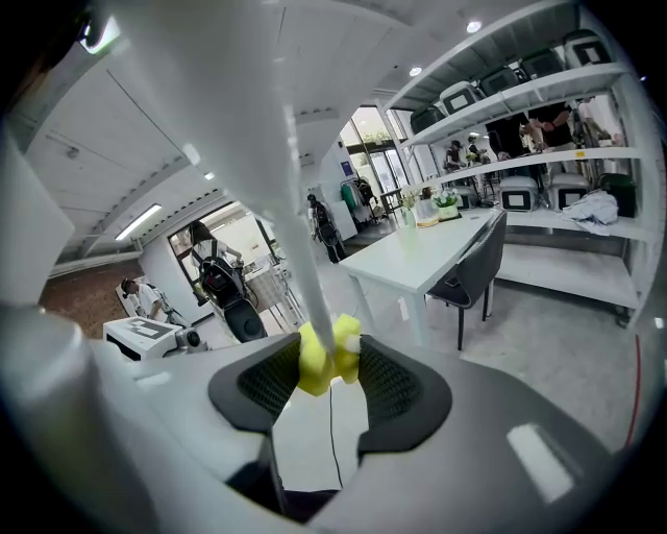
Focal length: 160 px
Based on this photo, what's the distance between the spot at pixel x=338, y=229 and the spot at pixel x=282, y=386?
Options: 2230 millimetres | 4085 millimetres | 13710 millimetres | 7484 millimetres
4085 millimetres
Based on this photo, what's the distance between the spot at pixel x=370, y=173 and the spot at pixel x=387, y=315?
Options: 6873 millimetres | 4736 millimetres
4736 millimetres
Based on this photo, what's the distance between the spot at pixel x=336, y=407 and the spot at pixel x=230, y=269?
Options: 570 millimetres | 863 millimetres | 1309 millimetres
1309 millimetres
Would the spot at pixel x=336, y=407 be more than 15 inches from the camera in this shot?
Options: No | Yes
Yes
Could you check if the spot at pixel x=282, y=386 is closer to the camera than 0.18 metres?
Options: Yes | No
Yes
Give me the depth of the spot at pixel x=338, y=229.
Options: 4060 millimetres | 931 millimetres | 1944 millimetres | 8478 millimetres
4060 millimetres
